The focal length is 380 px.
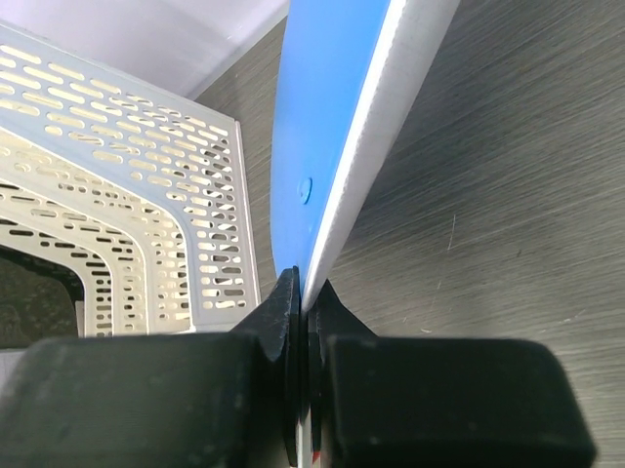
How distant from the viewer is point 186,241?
37.4 centimetres

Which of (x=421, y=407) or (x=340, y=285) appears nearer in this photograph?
(x=421, y=407)

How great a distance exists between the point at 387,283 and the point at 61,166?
33.6 centimetres

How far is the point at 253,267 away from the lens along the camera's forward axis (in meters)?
0.431

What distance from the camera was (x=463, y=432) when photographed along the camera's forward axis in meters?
0.029

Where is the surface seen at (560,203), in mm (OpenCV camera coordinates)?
(168, -21, 258)

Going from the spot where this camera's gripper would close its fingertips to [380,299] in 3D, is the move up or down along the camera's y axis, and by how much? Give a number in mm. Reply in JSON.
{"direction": "down", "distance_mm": 40}

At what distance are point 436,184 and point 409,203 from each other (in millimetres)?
27

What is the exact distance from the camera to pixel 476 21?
308 mm

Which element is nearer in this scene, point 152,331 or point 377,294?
point 377,294

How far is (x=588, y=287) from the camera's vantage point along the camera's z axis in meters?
0.243

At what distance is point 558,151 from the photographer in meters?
0.262

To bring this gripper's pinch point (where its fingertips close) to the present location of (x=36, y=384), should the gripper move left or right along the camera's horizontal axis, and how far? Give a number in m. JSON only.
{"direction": "left", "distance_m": 0.020}

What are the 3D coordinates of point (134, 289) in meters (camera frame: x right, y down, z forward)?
(-0.231, 0.072, 0.490)

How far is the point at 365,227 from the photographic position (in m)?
0.352

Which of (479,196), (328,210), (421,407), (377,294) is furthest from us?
(377,294)

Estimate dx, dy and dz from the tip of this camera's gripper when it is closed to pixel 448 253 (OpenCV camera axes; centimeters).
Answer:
(10.9, -0.2, 15.2)

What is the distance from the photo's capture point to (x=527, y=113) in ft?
0.908

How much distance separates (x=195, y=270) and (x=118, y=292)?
16.6cm

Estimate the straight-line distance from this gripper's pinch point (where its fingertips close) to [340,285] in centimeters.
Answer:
21.7

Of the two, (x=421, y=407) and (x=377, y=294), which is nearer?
(x=421, y=407)

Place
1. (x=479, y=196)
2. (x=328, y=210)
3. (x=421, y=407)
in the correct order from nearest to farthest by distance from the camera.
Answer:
(x=421, y=407) < (x=328, y=210) < (x=479, y=196)

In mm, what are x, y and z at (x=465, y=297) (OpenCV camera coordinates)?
(115, 49, 290)

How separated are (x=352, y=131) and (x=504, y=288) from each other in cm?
23.5

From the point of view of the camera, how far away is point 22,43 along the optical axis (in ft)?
0.996

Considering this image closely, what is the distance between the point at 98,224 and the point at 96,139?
0.175 m

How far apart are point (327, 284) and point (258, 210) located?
0.327 metres
